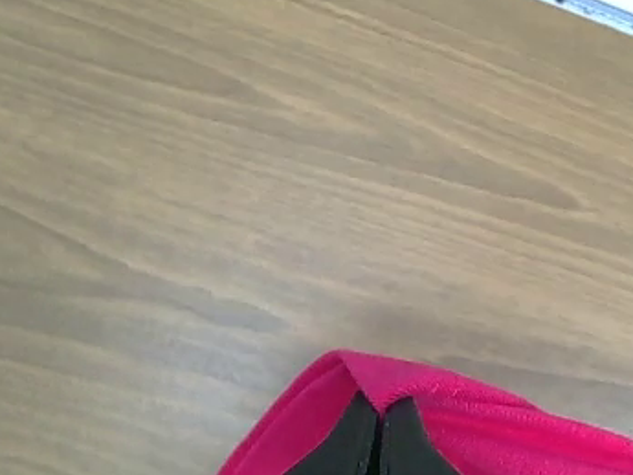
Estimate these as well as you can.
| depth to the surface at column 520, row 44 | 27.0 centimetres. |
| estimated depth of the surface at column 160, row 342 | 24.9 centimetres. |
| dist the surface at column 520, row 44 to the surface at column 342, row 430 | 20.1 centimetres. |
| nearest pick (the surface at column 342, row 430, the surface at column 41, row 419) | The surface at column 342, row 430. |
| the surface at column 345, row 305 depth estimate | 25.0 centimetres. |
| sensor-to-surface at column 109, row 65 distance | 27.1 centimetres. |
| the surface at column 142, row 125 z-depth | 26.6 centimetres. |
